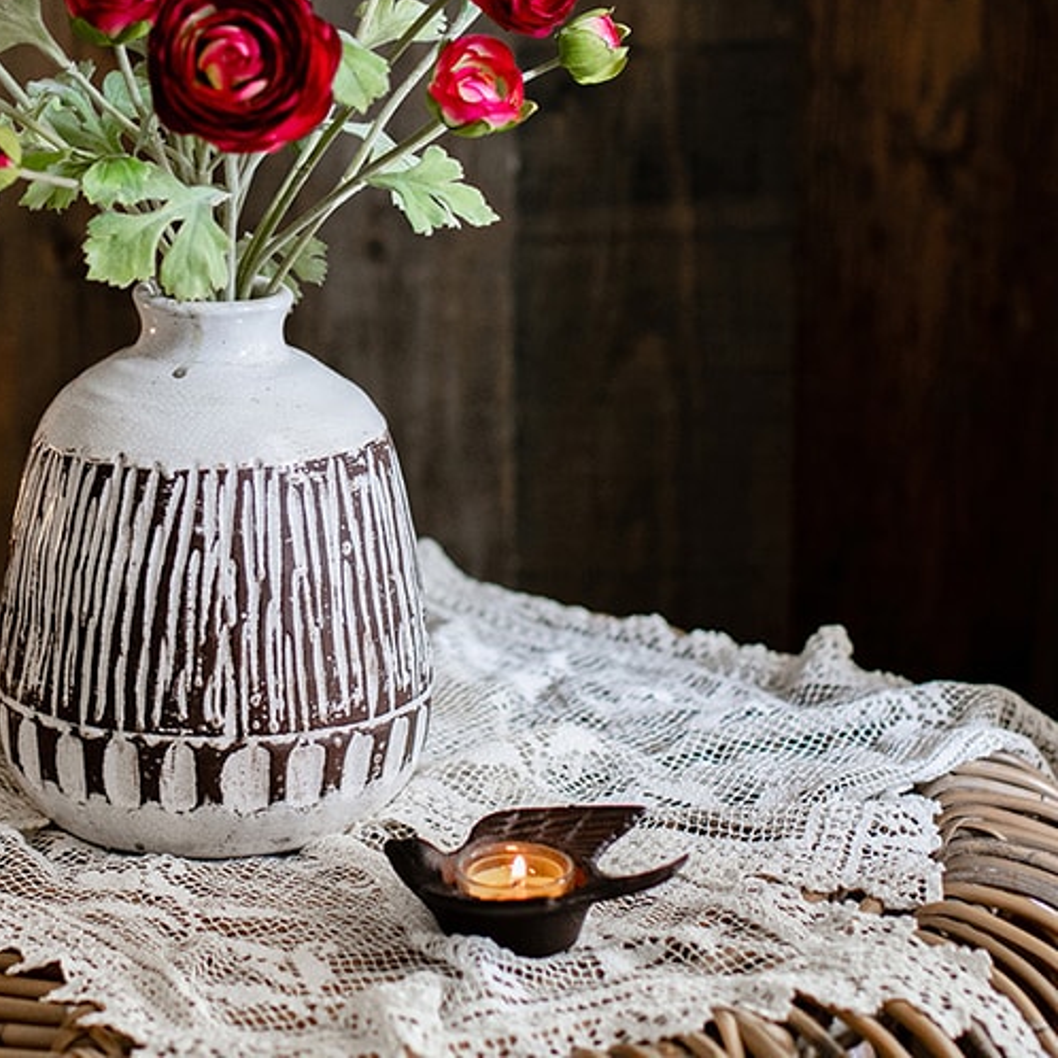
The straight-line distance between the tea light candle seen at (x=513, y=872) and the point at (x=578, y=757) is 14.1 cm.
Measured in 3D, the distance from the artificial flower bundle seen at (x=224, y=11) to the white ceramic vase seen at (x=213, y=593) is 19.9 cm.
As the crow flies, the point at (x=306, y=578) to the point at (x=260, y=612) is 1.9 cm.
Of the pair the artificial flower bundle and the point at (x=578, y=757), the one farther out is the point at (x=578, y=757).
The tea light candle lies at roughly 107.9 cm from the camera.
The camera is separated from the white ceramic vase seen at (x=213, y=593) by 110.6 cm.
